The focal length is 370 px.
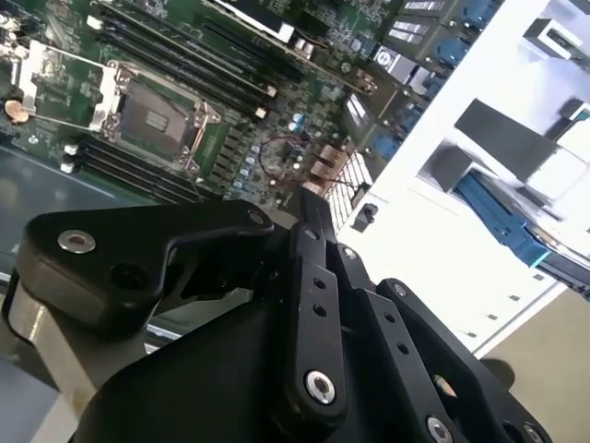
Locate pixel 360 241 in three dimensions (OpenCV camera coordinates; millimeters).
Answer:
(40, 12, 221)

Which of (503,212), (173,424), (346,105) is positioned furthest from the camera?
(346,105)

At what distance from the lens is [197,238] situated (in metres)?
0.090

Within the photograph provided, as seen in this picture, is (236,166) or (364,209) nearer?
(364,209)

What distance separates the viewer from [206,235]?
0.092 metres

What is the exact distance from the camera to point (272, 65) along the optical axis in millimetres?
306

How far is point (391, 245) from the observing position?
431 millimetres

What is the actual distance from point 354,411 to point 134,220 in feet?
0.206

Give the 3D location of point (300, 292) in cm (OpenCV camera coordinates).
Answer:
(0.1, 1.6, 8.4)

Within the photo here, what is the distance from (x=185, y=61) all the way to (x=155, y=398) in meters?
0.304

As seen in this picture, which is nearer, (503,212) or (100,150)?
(503,212)

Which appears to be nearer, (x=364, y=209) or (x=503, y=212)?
(x=364, y=209)

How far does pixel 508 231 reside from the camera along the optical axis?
0.867 ft

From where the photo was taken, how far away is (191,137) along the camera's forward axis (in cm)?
34.0

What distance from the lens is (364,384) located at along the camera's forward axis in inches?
3.03

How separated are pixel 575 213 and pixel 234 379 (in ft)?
1.559

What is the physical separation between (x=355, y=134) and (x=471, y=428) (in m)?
0.203

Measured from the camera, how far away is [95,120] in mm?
324

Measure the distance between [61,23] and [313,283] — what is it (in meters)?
0.331

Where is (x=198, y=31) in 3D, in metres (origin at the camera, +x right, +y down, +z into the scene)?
(-0.078, -0.154, 0.294)

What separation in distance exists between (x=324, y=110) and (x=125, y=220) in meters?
0.271

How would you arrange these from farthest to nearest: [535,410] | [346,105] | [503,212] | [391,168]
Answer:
[535,410], [346,105], [503,212], [391,168]

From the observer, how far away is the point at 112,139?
0.340 m
